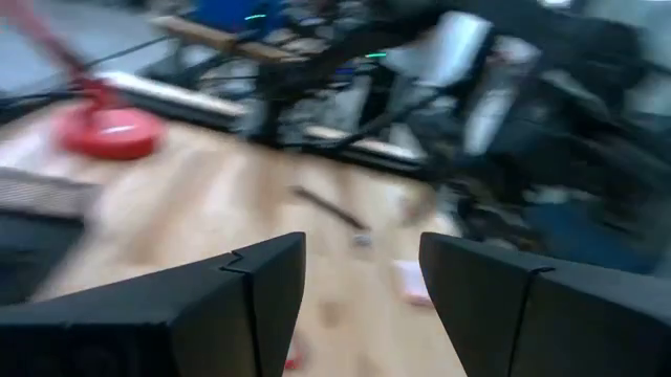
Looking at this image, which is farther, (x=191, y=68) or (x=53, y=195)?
(x=191, y=68)

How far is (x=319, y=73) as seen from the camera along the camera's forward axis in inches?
22.69

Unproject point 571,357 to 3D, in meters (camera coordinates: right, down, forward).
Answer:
(0.039, 0.028, 0.056)

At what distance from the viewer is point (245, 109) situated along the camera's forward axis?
2.468 feet

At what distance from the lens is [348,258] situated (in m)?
0.460

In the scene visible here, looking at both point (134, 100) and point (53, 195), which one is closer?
point (53, 195)

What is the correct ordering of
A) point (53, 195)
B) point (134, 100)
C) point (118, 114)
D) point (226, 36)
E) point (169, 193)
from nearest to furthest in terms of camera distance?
point (53, 195) → point (169, 193) → point (118, 114) → point (134, 100) → point (226, 36)

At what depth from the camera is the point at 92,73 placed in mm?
470

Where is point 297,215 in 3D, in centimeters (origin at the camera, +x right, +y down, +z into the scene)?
(-6.0, 3.6, 50.9)

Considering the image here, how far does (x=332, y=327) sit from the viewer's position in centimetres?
35.7

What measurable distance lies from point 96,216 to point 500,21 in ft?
1.727

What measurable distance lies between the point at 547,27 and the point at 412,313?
360mm

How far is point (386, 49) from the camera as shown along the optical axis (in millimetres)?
501

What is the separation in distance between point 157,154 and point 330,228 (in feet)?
0.982

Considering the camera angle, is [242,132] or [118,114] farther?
[242,132]

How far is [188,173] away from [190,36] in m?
1.189

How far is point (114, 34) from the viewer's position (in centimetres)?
355.3

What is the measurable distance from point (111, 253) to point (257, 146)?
1.183 ft

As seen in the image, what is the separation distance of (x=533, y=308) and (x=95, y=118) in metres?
0.604

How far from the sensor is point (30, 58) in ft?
8.875

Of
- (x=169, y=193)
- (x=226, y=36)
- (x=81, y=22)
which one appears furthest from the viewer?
(x=81, y=22)

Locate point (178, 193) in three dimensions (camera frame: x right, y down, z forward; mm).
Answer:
(-220, 3, 469)

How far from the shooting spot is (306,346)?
1.078 feet
